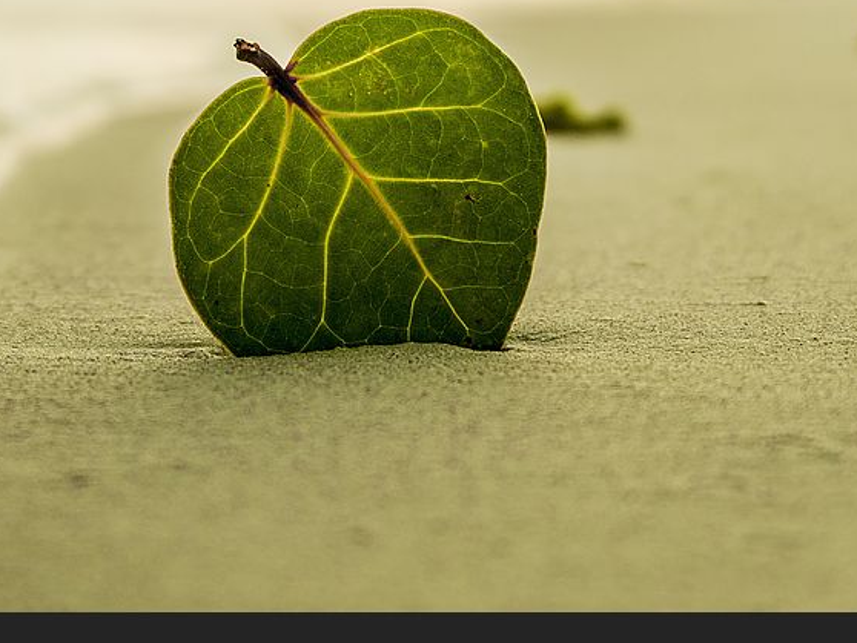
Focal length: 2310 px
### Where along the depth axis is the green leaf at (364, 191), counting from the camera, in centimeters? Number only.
75.2

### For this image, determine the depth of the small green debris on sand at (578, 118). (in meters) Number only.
1.296

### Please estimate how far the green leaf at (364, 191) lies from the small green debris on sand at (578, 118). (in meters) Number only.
0.564

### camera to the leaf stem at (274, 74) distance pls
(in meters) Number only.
0.739

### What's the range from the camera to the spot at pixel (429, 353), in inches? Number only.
29.5

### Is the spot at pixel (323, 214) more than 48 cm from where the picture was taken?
yep

